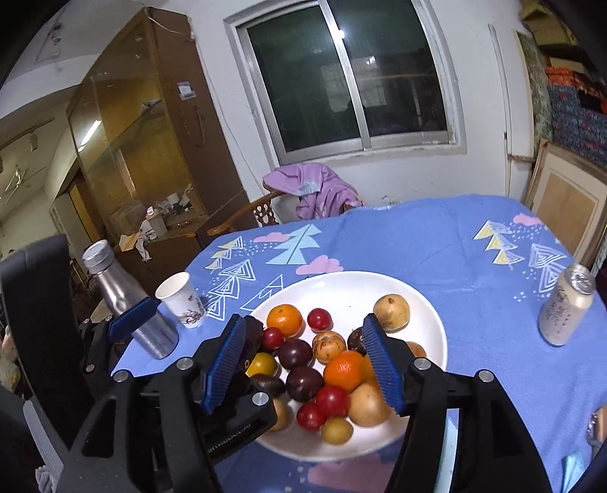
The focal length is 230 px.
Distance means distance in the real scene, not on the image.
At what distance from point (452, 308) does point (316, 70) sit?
1.405 metres

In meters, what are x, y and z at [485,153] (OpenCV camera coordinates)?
(1.020, -0.594, 0.922)

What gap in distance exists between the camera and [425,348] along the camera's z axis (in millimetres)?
218

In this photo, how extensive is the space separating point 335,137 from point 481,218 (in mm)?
1120

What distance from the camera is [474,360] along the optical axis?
0.196 metres

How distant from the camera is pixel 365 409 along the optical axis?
0.169 metres

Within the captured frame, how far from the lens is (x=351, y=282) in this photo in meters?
0.328

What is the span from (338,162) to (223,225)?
2.386 feet

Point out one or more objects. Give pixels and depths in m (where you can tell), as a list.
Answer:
- dark plum (295, 353): 0.240 m
- drink can (567, 307)

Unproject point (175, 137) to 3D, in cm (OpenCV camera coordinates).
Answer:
(-62.1, -57.8, 88.0)

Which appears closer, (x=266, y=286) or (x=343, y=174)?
(x=266, y=286)

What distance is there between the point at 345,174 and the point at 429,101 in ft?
2.300

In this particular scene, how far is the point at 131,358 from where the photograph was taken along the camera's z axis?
325 mm

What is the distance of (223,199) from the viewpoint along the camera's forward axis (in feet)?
4.098

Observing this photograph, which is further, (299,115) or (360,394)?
(299,115)

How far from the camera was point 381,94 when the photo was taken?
1029 millimetres

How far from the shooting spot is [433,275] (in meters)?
0.322

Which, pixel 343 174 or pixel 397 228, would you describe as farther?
pixel 343 174
